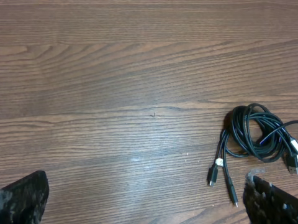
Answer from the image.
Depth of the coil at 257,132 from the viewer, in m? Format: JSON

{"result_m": 0.34}

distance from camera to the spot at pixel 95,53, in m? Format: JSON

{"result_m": 0.34}

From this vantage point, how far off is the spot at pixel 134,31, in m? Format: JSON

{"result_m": 0.37}

